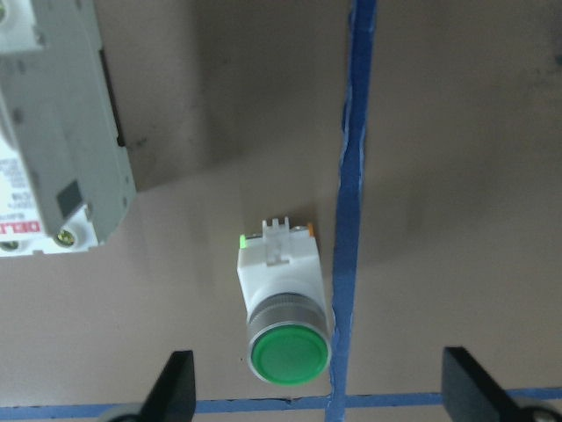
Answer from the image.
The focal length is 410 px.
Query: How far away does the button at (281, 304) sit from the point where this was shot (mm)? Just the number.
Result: 131
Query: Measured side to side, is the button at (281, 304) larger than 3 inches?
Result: Nope.
